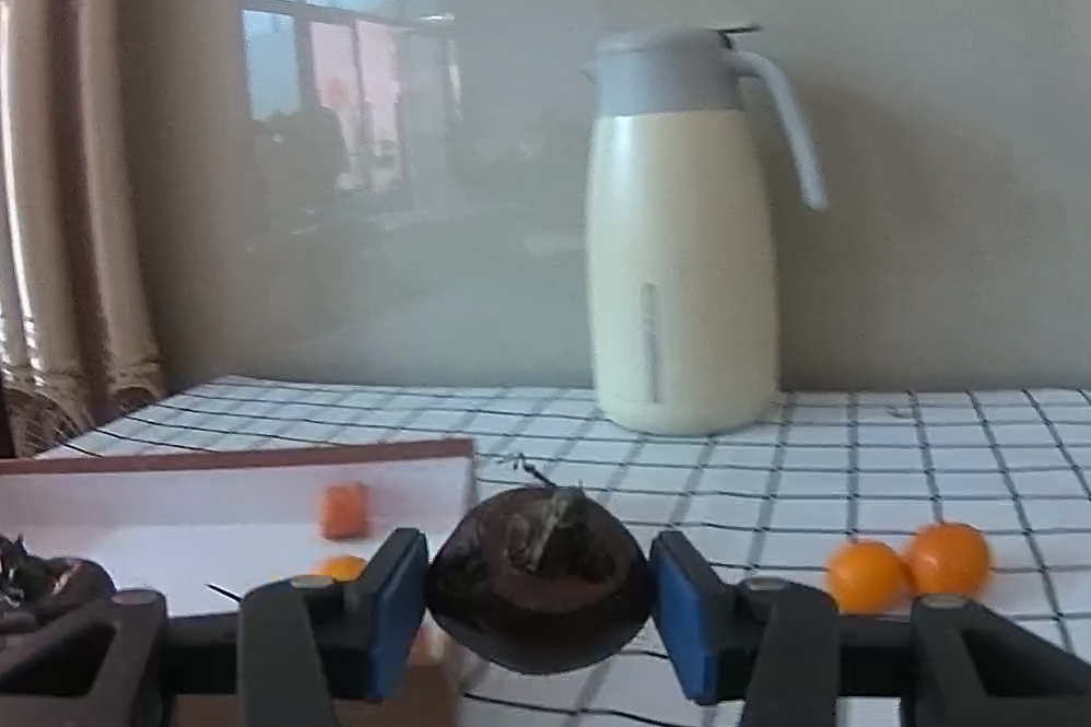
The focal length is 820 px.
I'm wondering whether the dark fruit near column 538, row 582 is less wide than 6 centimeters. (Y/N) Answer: Y.
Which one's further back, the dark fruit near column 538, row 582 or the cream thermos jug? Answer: The cream thermos jug.
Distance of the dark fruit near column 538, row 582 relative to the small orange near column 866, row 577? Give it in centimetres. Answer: 23.3 centimeters.
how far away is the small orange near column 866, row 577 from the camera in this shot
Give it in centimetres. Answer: 30.7 centimeters.
